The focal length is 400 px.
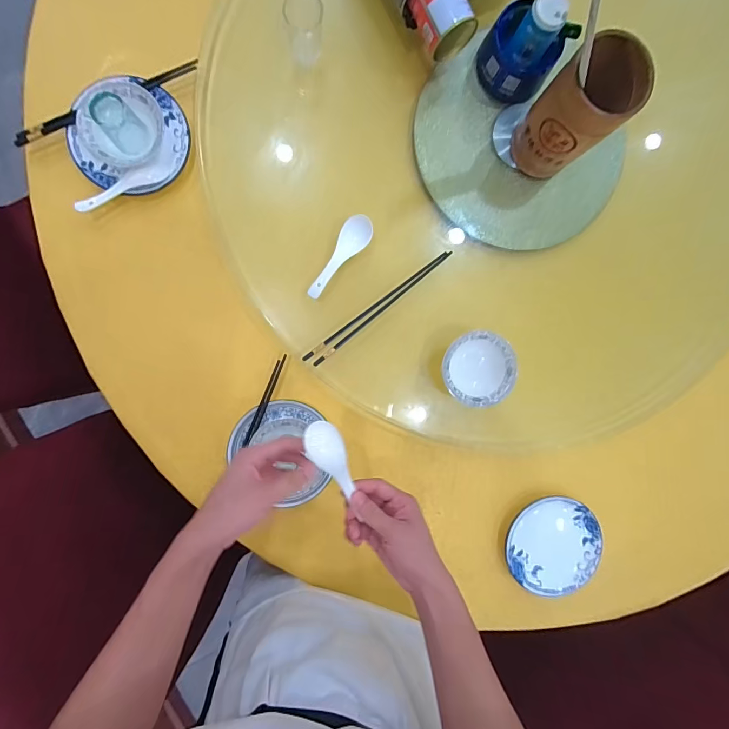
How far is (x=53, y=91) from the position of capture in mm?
604

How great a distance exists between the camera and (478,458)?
26.19 inches

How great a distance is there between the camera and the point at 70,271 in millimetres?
590

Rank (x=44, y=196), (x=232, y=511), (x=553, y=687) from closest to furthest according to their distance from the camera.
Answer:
(x=232, y=511), (x=44, y=196), (x=553, y=687)

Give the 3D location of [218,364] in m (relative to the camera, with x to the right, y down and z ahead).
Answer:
(-0.230, 0.000, 0.627)

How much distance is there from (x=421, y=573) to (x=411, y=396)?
276 mm

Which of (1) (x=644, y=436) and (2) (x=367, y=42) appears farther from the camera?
(1) (x=644, y=436)

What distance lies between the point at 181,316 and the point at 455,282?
1.412 feet

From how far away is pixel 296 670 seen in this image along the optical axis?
0.459m

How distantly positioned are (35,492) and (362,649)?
533 millimetres

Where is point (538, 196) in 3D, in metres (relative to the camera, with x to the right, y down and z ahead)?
(0.279, -0.269, 0.640)

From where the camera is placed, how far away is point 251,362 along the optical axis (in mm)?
622

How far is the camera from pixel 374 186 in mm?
628

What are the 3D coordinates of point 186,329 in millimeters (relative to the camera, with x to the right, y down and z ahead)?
(-276, -54, 619)

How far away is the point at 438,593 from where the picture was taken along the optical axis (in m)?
0.419

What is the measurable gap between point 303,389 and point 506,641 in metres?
0.686

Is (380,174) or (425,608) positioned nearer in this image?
(425,608)

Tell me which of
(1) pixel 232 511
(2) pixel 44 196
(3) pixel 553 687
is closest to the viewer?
(1) pixel 232 511

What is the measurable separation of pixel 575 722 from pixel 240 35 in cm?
128.5

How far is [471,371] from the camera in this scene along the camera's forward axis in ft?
1.925

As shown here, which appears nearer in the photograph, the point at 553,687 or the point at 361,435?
the point at 361,435

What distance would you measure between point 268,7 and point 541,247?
1.835ft

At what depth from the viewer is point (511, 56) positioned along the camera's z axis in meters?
0.575
